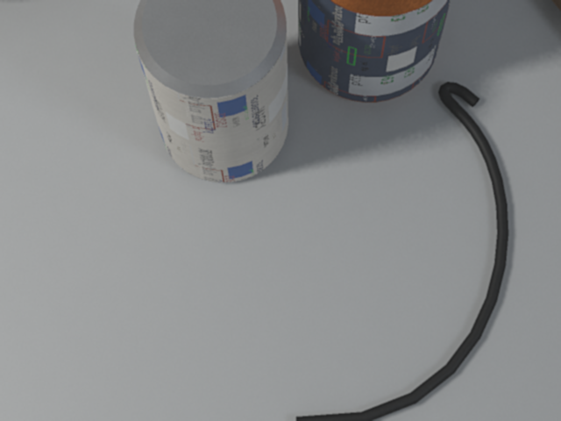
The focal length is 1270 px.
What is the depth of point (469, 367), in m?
0.621
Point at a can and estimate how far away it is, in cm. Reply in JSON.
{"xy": [216, 82], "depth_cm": 53.6}
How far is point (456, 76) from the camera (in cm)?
66.7
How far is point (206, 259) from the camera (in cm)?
63.9
